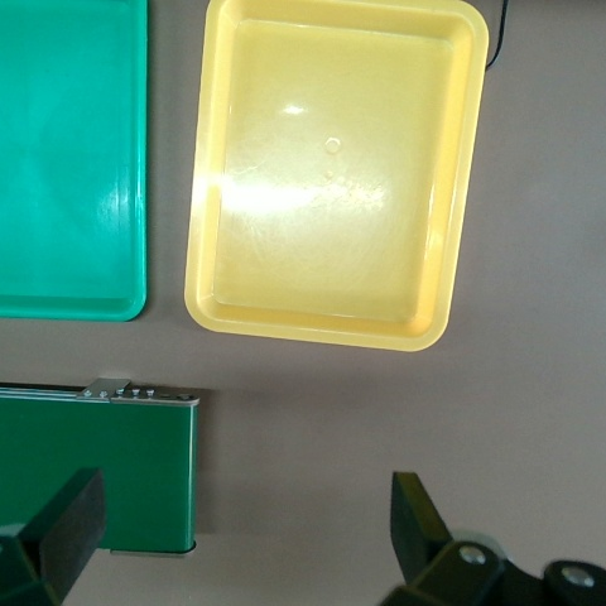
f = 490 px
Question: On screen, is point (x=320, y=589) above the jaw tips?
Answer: No.

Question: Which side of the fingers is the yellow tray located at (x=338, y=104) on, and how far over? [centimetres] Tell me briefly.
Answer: Roughly 6.8 cm right for the yellow tray located at (x=338, y=104).

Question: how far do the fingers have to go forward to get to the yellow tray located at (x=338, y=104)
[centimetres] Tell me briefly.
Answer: Something like 35.0 cm.

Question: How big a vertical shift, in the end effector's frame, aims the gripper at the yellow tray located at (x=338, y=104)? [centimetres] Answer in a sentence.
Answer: It's 22.2 cm up.

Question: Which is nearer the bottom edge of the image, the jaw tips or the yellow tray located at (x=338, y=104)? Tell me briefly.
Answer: The jaw tips are nearer the bottom of the image than the yellow tray located at (x=338, y=104).

